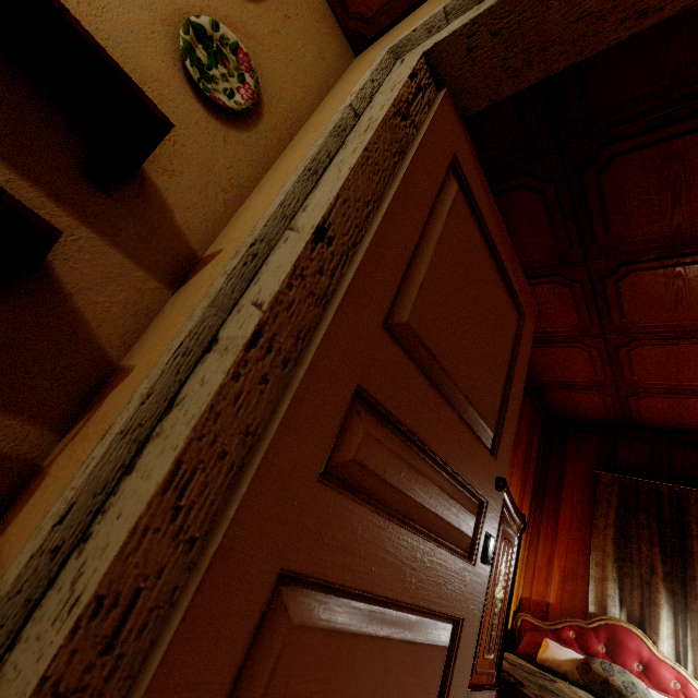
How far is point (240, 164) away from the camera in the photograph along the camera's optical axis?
1327 millimetres

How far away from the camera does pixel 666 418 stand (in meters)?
3.43

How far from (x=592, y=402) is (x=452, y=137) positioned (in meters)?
3.66

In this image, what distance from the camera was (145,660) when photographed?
1.55 feet

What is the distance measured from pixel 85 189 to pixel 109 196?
0.19 ft

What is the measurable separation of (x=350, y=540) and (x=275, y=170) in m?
1.27

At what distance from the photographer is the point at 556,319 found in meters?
2.87

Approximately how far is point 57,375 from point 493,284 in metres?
1.41

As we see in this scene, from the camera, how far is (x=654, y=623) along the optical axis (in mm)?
2824

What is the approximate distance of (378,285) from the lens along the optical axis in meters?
0.81

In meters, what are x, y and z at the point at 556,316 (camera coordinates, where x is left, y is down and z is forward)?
(-1.70, -0.26, 2.85)

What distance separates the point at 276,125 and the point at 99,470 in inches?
56.6

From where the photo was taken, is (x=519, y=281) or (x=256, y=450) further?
(x=519, y=281)

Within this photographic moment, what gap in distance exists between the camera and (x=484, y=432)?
4.13ft

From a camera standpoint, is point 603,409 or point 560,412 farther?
point 560,412

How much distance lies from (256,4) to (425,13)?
2.21ft

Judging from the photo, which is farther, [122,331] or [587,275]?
[587,275]

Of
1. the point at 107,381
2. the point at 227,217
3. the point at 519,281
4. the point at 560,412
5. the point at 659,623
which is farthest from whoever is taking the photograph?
the point at 560,412

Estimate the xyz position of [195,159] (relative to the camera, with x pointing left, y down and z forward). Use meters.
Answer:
(0.53, -0.65, 1.20)

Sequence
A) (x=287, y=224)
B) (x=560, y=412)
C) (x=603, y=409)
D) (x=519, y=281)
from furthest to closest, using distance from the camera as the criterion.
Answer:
(x=560, y=412) > (x=603, y=409) > (x=519, y=281) > (x=287, y=224)

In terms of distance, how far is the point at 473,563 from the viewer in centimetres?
116

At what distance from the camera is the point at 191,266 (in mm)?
1185

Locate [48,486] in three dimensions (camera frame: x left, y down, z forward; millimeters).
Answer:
(658, 302, 765)
